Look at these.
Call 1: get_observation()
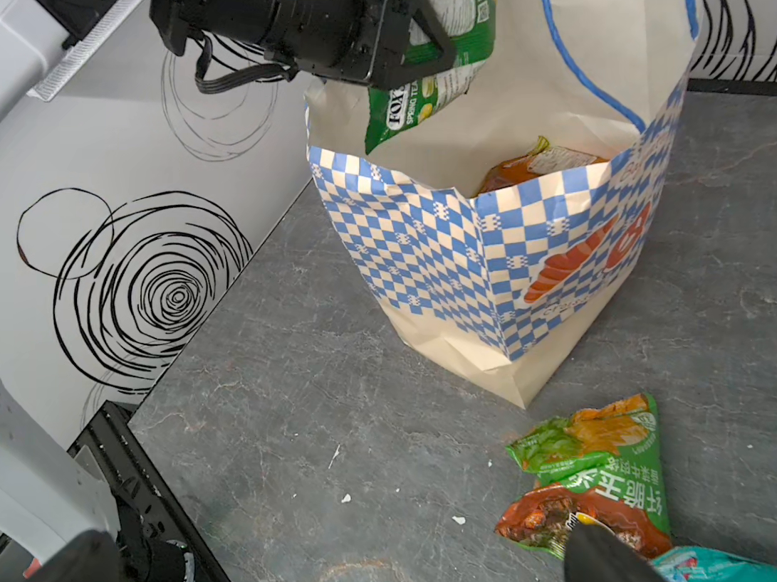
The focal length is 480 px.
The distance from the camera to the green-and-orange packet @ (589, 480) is 13 in.
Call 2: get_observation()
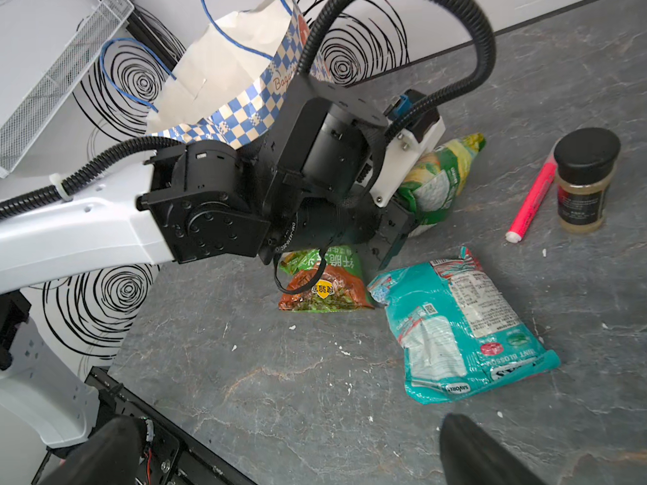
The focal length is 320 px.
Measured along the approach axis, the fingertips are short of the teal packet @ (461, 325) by 7 in.
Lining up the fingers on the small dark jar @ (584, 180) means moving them 10 in to the right and 0 in up.
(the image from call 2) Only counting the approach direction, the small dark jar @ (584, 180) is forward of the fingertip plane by 8 in.
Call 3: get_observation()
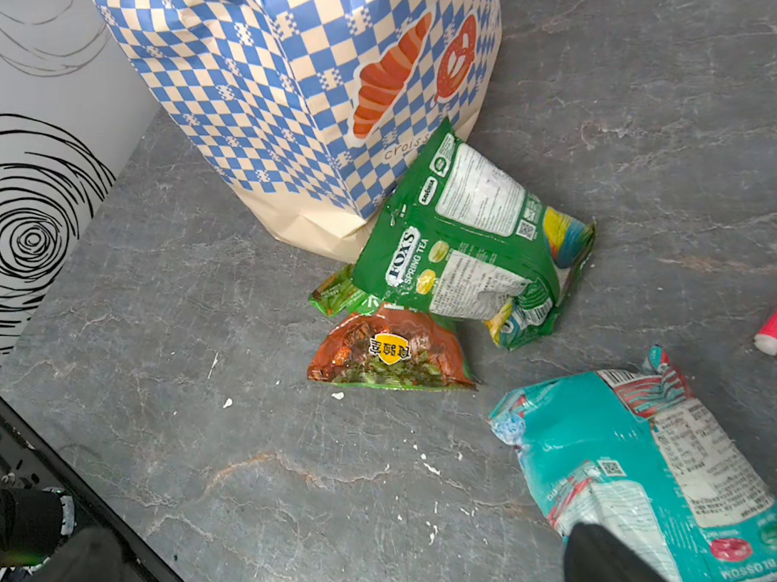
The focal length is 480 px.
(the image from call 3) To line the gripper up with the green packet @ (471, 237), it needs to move 4 in to the right.
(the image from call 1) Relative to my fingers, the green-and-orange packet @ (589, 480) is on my right.
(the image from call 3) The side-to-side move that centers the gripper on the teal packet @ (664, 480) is 7 in to the right.
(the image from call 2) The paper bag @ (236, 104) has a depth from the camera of 14 in.
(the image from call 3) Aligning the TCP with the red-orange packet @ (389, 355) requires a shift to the right.
